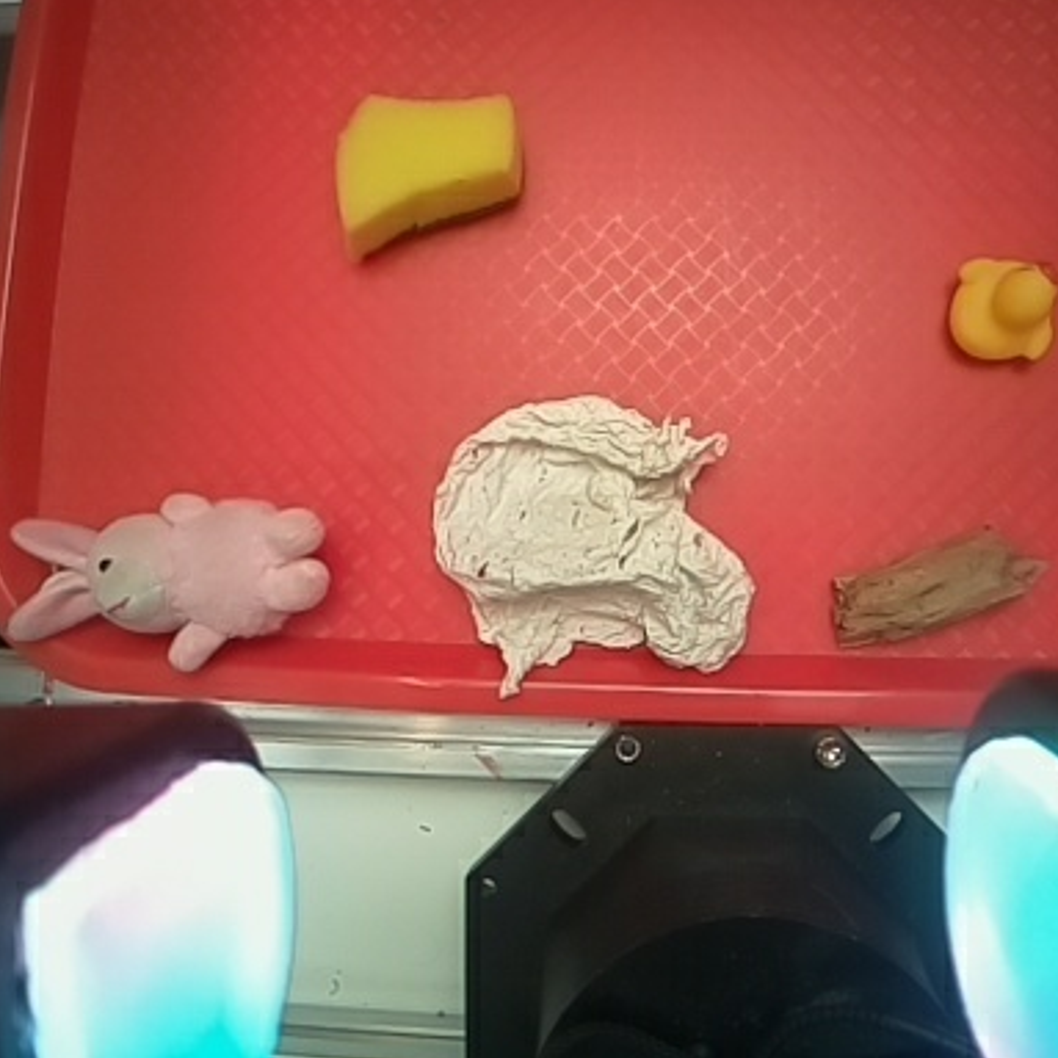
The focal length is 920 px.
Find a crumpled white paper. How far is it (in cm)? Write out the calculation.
Location: (578, 529)
Edges: (438, 558), (701, 526)
Apparent size = sqrt((701 - 438)^2 + (558 - 526)^2) = 265 px
True size: about 8.2 cm
Depth = focal length * true size / apparent size = 920 * 8.2 / 265 = 28.5 cm
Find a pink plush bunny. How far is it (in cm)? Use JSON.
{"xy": [183, 567], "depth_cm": 27.8}
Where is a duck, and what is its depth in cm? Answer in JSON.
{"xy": [1006, 310], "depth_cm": 28.6}
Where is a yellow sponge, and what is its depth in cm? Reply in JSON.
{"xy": [429, 172], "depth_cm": 29.6}
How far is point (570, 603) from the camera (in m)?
0.282
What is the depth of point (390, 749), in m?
0.297
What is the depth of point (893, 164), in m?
0.302
